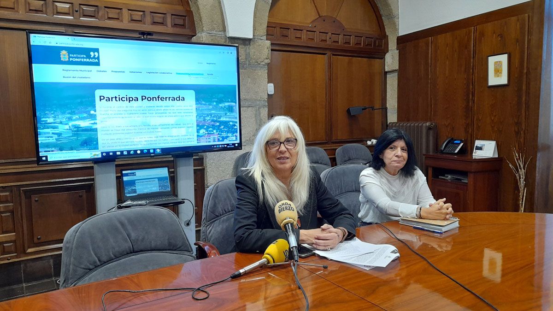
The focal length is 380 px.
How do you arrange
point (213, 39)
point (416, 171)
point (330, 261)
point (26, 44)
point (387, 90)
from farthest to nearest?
point (387, 90) → point (213, 39) → point (26, 44) → point (416, 171) → point (330, 261)

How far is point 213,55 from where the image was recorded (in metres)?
2.78

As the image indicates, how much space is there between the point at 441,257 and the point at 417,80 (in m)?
3.96

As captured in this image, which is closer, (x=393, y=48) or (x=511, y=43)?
(x=511, y=43)

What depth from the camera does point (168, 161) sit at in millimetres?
3709

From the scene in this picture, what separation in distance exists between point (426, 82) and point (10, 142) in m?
4.50

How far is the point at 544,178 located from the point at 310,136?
2.48 meters

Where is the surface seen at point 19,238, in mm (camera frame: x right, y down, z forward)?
(-2139, 690, 3189)

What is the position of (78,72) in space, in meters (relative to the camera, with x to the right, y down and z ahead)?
(-1.18, -0.50, 2.29)

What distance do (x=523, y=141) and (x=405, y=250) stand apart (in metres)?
3.08

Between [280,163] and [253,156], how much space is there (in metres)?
0.17

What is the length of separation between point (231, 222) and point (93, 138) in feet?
3.49

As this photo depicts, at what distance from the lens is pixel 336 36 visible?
4.86 m

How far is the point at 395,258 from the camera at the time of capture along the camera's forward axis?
1.41 metres

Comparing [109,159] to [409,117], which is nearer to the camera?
[109,159]

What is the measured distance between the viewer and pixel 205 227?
1.95 m

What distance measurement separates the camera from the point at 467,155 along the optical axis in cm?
433

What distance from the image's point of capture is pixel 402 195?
2.32 metres

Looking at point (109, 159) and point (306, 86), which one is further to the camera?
point (306, 86)

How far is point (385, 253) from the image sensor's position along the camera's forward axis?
1.43m

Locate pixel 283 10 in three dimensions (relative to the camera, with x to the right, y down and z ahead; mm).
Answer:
(78, -1688, 4469)

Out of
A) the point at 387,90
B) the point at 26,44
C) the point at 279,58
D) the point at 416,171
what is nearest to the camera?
the point at 416,171

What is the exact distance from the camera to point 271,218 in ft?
5.88
